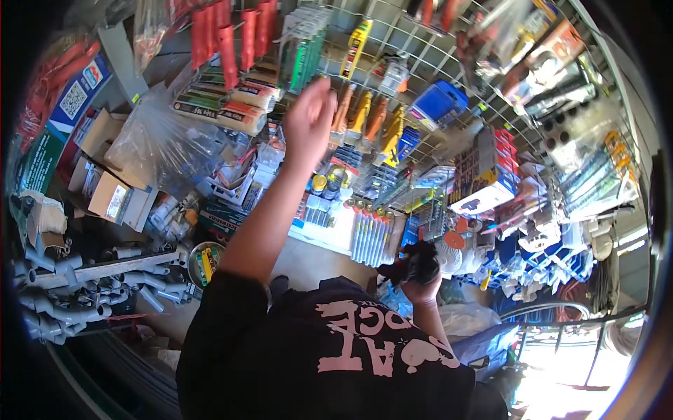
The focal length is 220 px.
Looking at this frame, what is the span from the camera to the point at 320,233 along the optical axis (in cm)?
120.8

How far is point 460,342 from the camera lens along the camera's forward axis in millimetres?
1107

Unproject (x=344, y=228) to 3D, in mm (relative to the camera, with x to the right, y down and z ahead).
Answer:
(44, 132, 1189)

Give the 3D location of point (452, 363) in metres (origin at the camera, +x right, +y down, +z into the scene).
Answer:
(0.170, 0.233, 0.219)

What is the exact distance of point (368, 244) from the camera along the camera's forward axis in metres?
1.208

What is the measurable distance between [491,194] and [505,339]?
57.72 inches

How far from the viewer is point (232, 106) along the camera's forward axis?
0.424 meters

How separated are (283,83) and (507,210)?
28.31 inches

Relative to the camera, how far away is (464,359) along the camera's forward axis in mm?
988

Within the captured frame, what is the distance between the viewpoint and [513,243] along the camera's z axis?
907mm

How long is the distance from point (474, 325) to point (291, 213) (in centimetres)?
151.3

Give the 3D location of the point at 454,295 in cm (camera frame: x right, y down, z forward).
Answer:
(95.0, 73.3, 145.4)

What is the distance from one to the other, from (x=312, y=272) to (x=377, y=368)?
4.446 ft

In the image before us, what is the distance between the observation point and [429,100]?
0.460 m

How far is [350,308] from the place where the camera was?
1.194 feet

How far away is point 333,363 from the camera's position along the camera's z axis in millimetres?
197

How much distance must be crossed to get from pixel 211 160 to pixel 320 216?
665 millimetres
